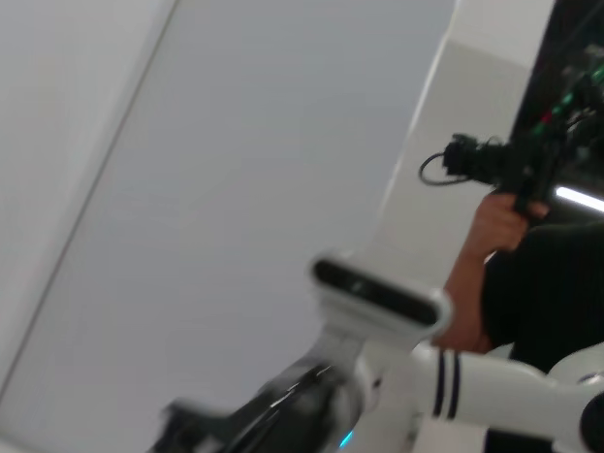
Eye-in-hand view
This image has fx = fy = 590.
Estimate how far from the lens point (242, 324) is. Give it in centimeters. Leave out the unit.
79.3
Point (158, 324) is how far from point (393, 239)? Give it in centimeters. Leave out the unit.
98.7
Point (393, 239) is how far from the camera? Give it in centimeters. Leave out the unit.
166.7
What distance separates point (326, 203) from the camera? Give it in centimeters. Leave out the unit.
81.8
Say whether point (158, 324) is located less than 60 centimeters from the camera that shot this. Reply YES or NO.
NO
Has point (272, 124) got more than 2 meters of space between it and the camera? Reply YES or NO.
NO
